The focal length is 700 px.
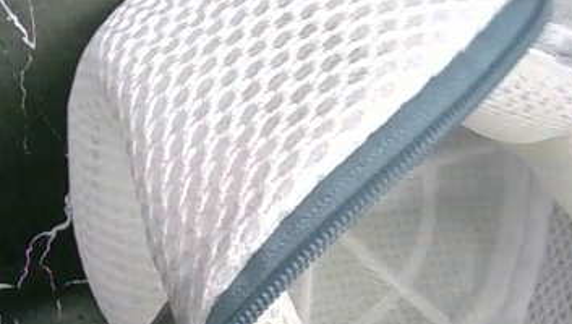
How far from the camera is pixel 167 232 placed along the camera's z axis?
10.6cm

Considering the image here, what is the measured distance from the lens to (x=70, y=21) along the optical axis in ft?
0.63

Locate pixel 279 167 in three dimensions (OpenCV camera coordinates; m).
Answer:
(-0.001, 0.001, 0.096)

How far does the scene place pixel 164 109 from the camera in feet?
0.36

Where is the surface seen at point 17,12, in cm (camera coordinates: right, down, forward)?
(-7.2, -4.0, 18.4)

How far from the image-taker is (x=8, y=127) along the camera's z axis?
187 millimetres

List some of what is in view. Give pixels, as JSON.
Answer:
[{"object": "laundry bag", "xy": [261, 54]}]

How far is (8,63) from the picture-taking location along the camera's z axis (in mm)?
185

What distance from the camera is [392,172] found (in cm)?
9.2

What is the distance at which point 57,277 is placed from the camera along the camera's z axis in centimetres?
20.0

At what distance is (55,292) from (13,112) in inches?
2.14

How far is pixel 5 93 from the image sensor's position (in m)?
0.19
